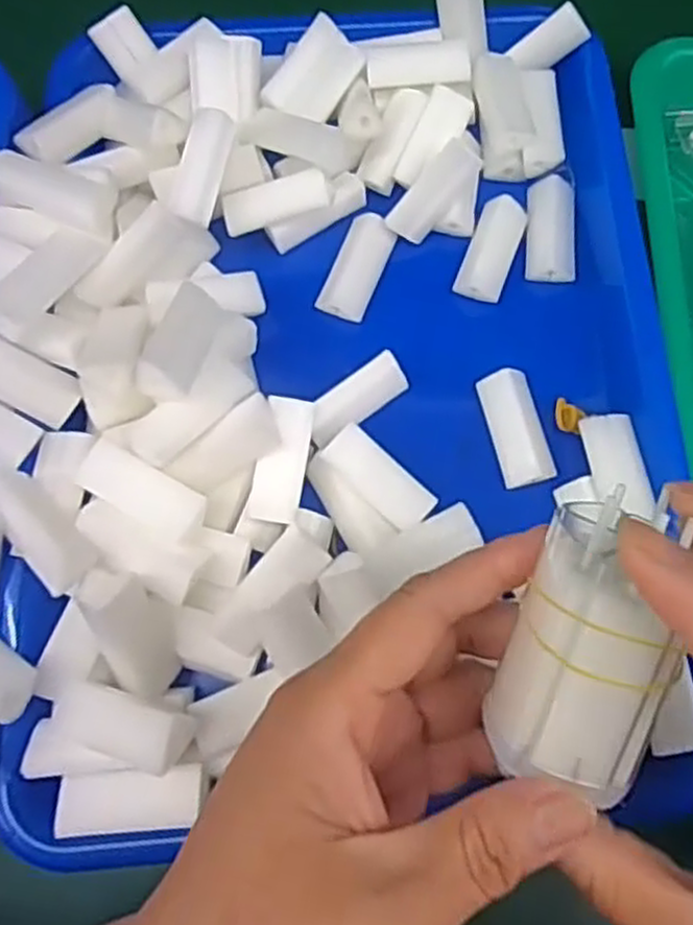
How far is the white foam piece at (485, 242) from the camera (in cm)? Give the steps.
Opposite edges: (512, 197), (471, 299)
Actual size ~ 4.8 cm
Apparent size = sqrt((512 - 471)**2 + (299 - 197)**2) = 110 px
Focal length ~ 790 px
Depth = focal length * actual size / apparent size = 790 * 4.8 / 110 = 34.5 cm
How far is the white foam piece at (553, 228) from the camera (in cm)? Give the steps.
Opposite edges: (550, 174), (550, 283)
Actual size ~ 4.8 cm
Apparent size = 283 - 174 = 109 px
Depth = focal length * actual size / apparent size = 790 * 4.8 / 109 = 34.8 cm
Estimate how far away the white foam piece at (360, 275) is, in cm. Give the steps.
Opposite edges: (380, 216), (336, 317)
Actual size ~ 4.7 cm
Apparent size = sqrt((380 - 336)**2 + (317 - 216)**2) = 110 px
Depth = focal length * actual size / apparent size = 790 * 4.7 / 110 = 33.8 cm
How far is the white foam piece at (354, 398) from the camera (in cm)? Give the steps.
Opposite edges: (312, 434), (402, 370)
Actual size ~ 4.5 cm
Apparent size = sqrt((402 - 312)**2 + (434 - 370)**2) = 110 px
Depth = focal length * actual size / apparent size = 790 * 4.5 / 110 = 32.3 cm
